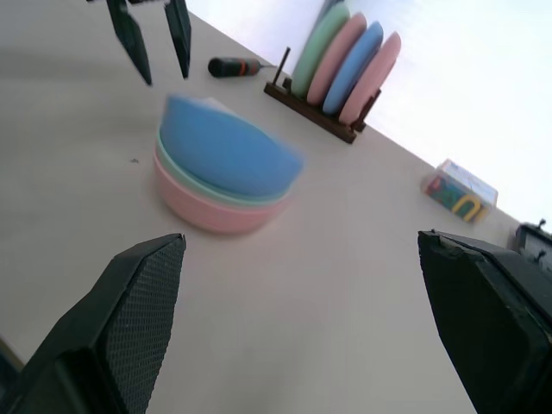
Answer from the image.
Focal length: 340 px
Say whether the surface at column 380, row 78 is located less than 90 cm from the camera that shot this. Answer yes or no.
Yes
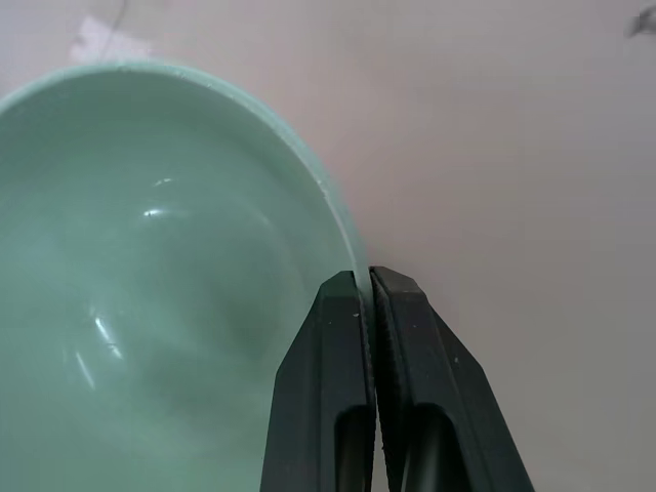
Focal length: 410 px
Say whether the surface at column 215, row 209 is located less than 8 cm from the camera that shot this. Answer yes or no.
No
